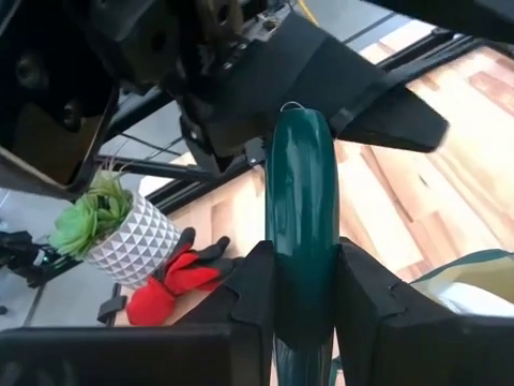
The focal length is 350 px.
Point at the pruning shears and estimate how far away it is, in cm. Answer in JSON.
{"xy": [300, 161], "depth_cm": 9.6}
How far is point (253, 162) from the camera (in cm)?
61.9
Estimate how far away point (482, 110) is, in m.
0.47
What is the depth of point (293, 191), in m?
0.10
